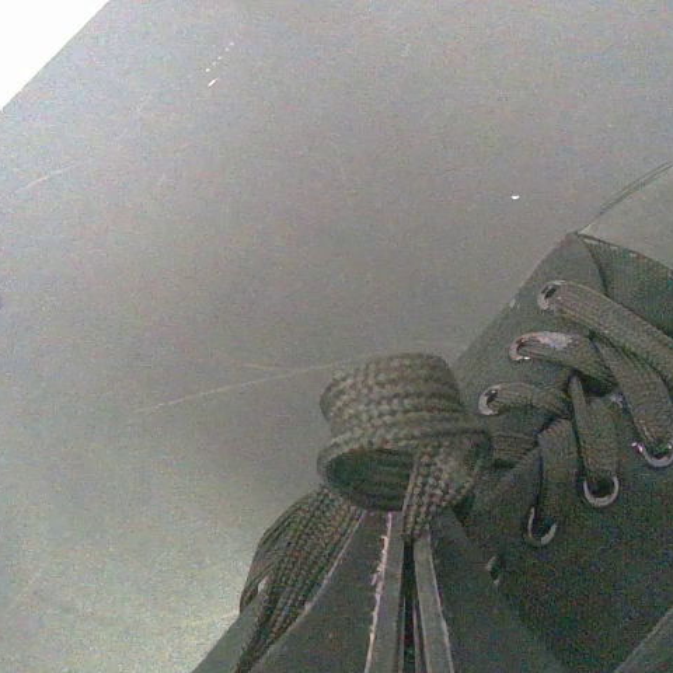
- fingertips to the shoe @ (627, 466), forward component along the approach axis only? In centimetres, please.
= 2.5
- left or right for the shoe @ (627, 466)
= right
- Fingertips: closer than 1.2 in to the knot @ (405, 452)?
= yes
